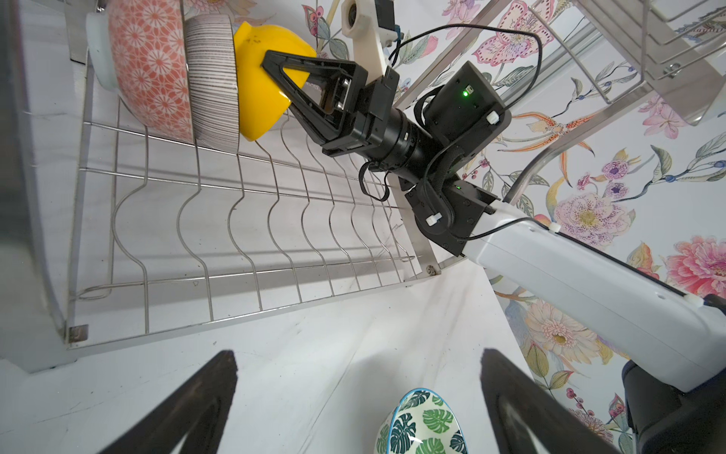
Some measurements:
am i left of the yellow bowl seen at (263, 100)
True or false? false
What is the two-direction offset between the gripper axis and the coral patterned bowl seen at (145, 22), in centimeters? left 14.0 centimeters and up 12.2 centimeters
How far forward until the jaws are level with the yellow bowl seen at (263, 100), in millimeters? about 178 millimeters
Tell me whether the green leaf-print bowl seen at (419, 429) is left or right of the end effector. right
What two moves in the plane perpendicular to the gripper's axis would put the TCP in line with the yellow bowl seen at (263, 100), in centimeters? left 8.3 centimeters and up 7.7 centimeters
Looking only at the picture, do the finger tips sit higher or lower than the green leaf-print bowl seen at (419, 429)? higher
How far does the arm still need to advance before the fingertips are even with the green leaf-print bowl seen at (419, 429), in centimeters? about 9.5 centimeters
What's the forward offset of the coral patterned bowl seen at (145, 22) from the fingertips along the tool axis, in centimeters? about 14.1 centimeters
